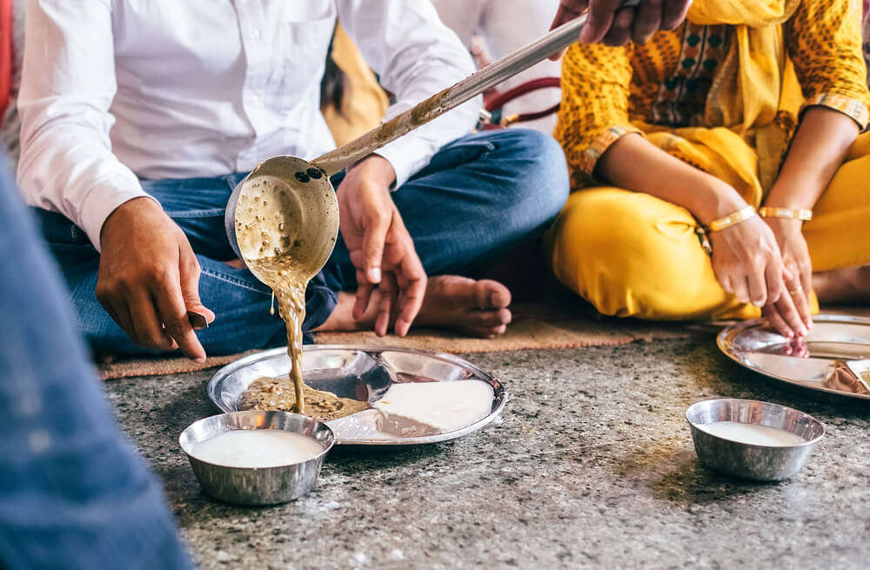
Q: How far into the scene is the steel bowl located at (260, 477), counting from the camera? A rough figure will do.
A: 0.9 m
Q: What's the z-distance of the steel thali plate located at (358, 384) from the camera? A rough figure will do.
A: 1.2 m
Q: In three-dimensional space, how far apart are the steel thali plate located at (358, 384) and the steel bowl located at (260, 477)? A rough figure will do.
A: 0.3 m
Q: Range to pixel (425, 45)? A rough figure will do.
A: 1.5 m
